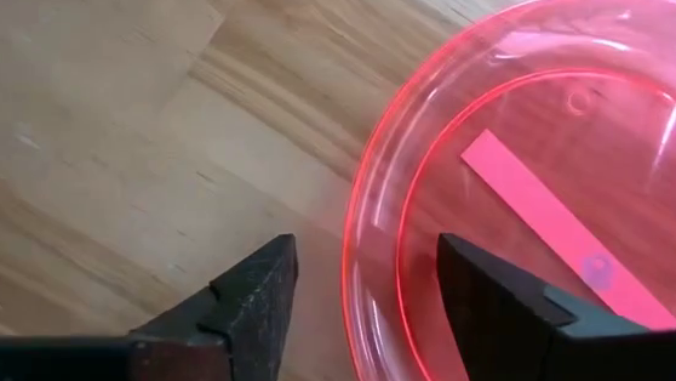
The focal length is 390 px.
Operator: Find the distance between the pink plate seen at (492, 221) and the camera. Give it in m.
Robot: 0.117 m
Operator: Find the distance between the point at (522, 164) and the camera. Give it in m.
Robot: 0.118 m
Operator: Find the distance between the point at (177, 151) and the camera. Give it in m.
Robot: 0.103 m
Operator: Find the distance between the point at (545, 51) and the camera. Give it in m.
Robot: 0.118 m
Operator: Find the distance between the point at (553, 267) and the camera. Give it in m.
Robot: 0.118 m
